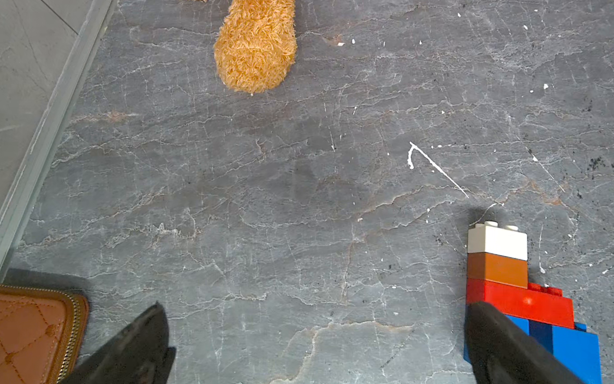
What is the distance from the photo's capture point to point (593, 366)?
0.704 ft

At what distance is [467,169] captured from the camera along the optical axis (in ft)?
0.91

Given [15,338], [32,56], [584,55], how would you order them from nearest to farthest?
[15,338]
[584,55]
[32,56]

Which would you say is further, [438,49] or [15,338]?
[438,49]

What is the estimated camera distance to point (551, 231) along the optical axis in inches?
10.32

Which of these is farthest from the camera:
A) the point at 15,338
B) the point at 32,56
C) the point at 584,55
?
the point at 32,56

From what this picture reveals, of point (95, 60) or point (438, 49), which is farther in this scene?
point (95, 60)

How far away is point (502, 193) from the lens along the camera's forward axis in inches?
10.67

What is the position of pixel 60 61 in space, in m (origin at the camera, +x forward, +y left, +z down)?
(0.375, 0.306, -0.153)

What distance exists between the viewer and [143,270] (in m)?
0.28

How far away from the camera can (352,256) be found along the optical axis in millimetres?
269

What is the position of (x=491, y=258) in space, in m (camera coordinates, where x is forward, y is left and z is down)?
(0.232, -0.141, 0.046)

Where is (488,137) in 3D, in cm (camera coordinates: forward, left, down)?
(28.2, -17.7, -5.1)

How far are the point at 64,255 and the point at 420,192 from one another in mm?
323

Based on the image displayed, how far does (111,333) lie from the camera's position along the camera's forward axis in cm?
27.0

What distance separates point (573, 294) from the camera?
0.25 meters

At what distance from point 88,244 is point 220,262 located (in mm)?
121

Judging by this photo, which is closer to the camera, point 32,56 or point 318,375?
point 318,375

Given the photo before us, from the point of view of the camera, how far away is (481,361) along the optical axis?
0.09 m

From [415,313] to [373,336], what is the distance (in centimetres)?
3.8

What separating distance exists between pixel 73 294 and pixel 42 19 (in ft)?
0.97

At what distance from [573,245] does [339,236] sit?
203 millimetres

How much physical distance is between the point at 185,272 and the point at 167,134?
0.13 meters
